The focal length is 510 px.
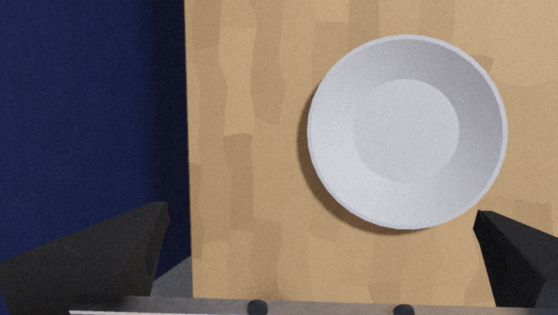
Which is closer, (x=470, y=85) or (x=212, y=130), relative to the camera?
(x=470, y=85)

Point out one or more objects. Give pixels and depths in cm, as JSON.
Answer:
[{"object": "plate", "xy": [407, 132], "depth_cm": 37.9}]

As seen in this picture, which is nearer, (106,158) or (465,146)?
(465,146)

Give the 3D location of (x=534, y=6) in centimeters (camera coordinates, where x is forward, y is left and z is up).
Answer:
(34.0, -17.1, 10.2)

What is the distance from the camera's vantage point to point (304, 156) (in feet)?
1.362

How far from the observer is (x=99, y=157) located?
82.9 centimetres

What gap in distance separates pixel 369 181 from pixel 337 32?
0.383ft

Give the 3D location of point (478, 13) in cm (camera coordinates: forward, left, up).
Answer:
(35.2, -13.8, 10.0)

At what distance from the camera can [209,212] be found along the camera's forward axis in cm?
45.6

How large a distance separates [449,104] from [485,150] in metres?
0.042

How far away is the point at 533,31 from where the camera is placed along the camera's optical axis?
0.343 meters

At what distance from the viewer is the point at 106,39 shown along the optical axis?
823mm

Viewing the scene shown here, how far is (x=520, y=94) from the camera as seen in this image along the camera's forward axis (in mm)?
352

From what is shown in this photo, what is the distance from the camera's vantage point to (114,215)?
0.875m

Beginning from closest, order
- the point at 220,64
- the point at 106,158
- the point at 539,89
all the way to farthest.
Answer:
1. the point at 539,89
2. the point at 220,64
3. the point at 106,158

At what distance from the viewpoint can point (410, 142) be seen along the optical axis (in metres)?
0.380

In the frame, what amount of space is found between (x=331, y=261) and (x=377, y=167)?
9.1 centimetres

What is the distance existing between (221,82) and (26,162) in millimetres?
398
